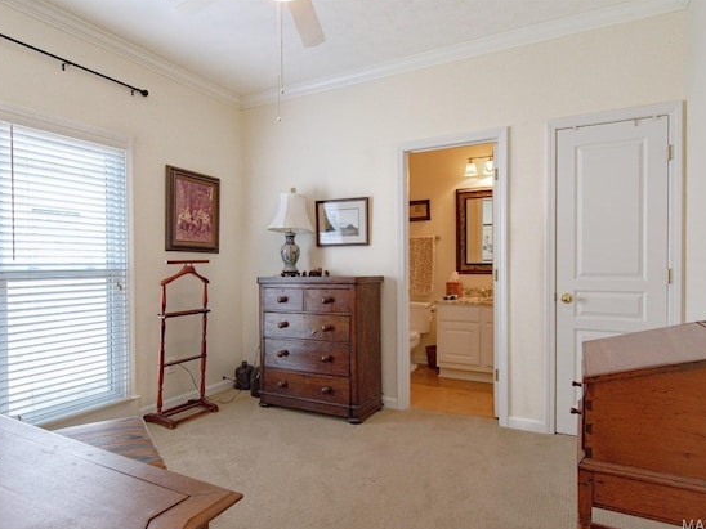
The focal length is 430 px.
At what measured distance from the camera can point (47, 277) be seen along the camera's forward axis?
2628 millimetres

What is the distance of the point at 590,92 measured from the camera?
277 cm

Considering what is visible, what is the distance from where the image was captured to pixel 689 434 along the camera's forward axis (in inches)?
40.0

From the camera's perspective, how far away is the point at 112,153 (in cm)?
303

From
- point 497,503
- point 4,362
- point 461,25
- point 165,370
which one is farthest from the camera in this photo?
point 165,370

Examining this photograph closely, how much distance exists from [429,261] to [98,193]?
3354mm

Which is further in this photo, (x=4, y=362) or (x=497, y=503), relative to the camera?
(x=4, y=362)

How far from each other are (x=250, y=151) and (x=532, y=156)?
8.43 feet

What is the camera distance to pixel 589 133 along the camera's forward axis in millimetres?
2760

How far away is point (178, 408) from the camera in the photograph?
3.22m

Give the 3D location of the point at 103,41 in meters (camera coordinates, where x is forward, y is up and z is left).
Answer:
(2.94, 1.53, 1.72)

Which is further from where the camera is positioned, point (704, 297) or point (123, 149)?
point (123, 149)

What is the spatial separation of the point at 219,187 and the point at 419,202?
7.61 feet

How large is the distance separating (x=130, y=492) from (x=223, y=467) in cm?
161

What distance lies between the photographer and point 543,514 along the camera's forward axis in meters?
1.95

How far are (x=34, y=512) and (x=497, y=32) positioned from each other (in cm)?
341

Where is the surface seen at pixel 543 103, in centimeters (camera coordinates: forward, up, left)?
(291, 109, -129)

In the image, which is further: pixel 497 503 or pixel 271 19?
pixel 271 19

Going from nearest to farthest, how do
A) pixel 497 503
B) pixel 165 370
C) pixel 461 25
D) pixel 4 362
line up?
pixel 497 503 → pixel 4 362 → pixel 461 25 → pixel 165 370

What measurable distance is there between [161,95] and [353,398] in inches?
109

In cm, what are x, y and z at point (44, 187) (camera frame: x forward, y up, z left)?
(262, 47, 189)

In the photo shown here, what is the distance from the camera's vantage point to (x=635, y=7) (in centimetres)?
260

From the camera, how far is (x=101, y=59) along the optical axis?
2.96 m
